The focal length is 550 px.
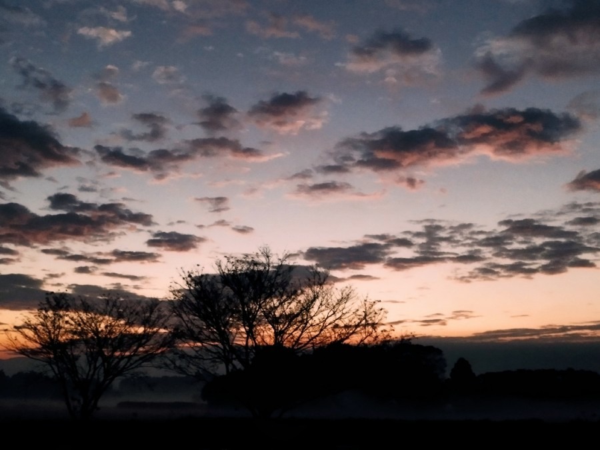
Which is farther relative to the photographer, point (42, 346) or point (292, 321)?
point (42, 346)

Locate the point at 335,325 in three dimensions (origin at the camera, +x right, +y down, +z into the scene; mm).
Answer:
(2132, 6131, 33625)

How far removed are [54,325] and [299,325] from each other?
2439 centimetres

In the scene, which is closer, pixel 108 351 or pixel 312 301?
pixel 312 301

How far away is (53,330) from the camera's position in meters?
46.3

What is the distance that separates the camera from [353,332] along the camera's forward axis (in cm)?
3338

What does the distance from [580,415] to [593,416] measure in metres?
3.50

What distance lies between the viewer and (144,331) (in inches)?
1874

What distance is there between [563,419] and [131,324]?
3940 cm

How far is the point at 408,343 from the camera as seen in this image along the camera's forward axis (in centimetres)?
3244

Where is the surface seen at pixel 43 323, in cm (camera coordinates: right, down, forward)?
(-2139, 818, 4606)

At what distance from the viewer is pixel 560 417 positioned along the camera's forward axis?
59469 mm

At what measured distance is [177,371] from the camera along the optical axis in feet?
109

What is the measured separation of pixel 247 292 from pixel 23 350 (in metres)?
25.3

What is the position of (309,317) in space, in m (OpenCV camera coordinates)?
(0.54, 5.56, 33.38)

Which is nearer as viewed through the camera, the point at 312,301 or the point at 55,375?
the point at 312,301

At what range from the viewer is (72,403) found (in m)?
48.5

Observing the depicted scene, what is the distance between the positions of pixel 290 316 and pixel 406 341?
6.99 meters

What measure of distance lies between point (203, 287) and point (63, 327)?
19681 mm

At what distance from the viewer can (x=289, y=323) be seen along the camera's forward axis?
32.9 meters

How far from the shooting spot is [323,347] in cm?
3334
